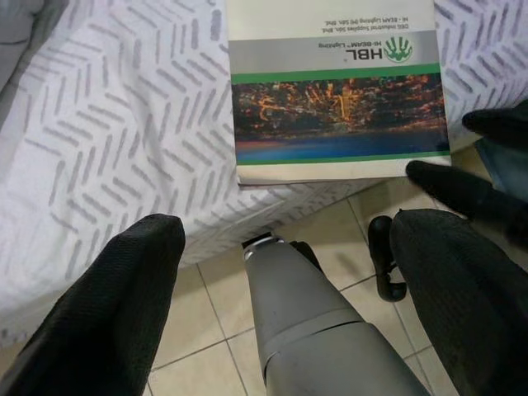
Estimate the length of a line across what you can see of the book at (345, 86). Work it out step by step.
Actual span ≈ 19.2 cm
Edges: (232, 93), (441, 81)
Apparent span = √((441 - 232)² + (93 - 81)²) = 209 px
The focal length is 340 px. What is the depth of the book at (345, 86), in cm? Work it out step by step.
Distance from the camera = focal length × actual span / apparent span = 340 × 19.2 / 209 = 31.2 cm
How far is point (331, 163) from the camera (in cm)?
29.9
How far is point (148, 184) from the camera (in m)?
0.293
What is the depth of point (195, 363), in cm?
72.6
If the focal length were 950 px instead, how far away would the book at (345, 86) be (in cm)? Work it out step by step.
Distance from the camera = focal length × actual span / apparent span = 950 × 19.2 / 209 = 87.3 cm
